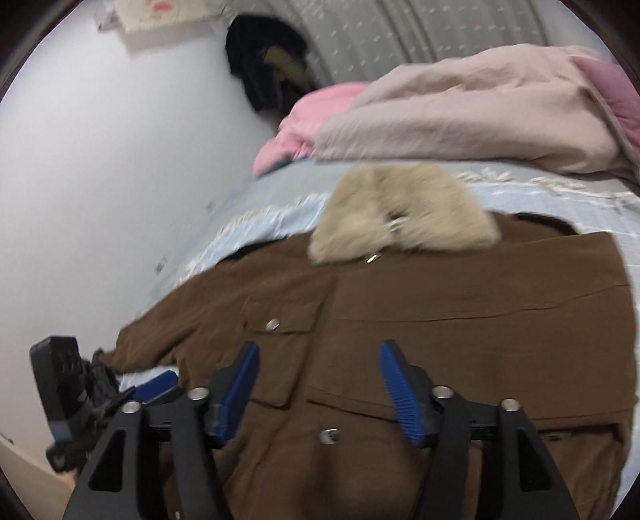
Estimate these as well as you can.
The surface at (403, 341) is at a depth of 221 millimeters.
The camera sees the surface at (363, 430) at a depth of 178 millimeters.
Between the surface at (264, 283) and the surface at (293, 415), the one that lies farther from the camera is the surface at (264, 283).
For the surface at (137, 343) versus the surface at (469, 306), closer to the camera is the surface at (469, 306).
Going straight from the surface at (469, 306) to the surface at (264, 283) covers 282 millimeters.
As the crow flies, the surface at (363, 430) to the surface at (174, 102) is 1765 millimeters.
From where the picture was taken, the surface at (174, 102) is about 1043 millimeters away.
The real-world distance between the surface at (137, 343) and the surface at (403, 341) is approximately 499 millimeters.
